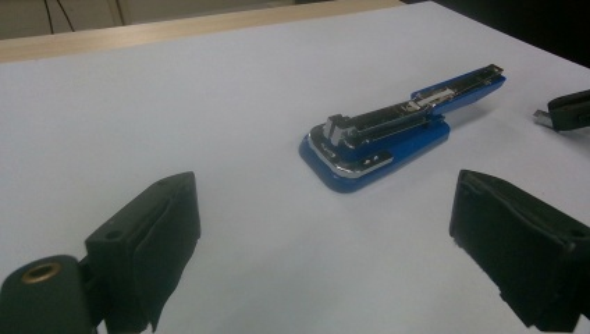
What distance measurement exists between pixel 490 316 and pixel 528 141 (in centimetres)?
19.6

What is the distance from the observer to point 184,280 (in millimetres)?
157

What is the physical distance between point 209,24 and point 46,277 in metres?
0.429

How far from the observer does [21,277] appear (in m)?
0.057

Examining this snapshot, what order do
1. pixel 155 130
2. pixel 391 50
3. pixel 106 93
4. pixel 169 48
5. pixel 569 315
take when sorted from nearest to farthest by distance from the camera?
1. pixel 569 315
2. pixel 155 130
3. pixel 106 93
4. pixel 169 48
5. pixel 391 50

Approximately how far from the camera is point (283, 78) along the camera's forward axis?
30.5 cm

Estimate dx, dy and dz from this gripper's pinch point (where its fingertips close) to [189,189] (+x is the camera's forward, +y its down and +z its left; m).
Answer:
(-0.026, -0.001, 0.040)

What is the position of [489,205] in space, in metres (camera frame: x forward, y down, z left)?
(0.078, 0.010, -0.050)

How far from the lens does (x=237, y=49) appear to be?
0.336 meters

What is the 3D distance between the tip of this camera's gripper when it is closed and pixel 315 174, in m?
0.107

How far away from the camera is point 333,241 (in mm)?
183

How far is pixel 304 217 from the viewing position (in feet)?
0.634

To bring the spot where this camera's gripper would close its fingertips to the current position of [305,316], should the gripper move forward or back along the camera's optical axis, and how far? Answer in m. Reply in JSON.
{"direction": "forward", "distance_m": 0.038}

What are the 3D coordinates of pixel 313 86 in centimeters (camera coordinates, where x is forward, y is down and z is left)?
(30.1, -8.0, -1.8)

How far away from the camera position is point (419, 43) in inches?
16.24

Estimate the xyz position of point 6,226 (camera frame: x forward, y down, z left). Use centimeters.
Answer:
(16.6, 3.2, 15.9)

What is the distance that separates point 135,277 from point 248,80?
0.846 ft

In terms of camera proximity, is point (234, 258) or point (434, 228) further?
point (434, 228)

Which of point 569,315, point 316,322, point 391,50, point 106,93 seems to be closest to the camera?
point 569,315

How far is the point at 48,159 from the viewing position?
200 mm

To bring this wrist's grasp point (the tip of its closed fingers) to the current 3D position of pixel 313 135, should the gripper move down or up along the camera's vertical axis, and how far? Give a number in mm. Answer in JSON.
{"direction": "up", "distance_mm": 31}

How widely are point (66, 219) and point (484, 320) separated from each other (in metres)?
0.240

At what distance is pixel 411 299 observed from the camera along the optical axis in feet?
0.539

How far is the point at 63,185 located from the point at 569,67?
1.947 feet

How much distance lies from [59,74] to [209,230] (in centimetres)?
21.6

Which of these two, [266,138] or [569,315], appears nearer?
[569,315]

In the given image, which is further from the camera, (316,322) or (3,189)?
(3,189)
